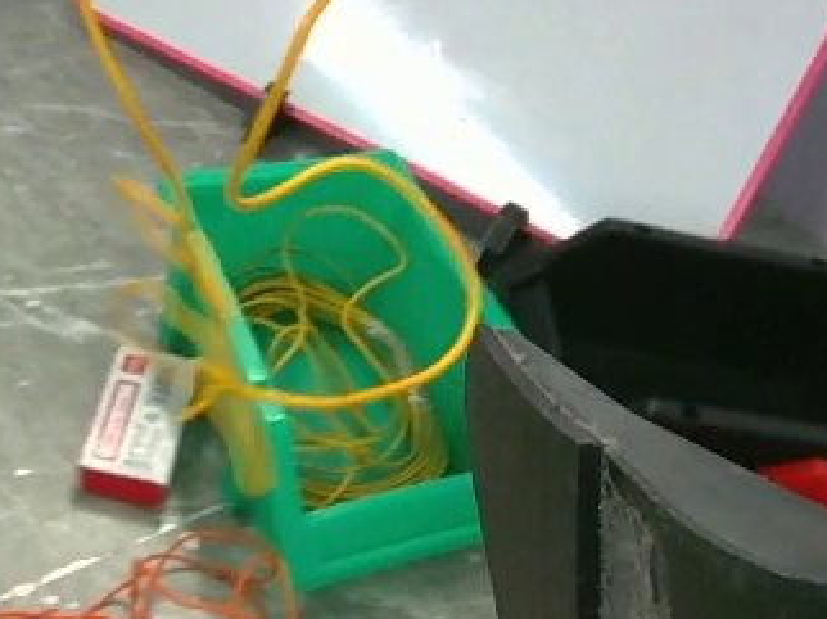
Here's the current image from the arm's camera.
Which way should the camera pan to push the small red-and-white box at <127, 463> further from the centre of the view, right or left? Right
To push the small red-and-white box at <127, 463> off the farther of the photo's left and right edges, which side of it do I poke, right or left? Left
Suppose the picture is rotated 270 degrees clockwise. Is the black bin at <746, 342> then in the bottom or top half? Top
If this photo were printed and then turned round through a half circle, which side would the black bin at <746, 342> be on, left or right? Left
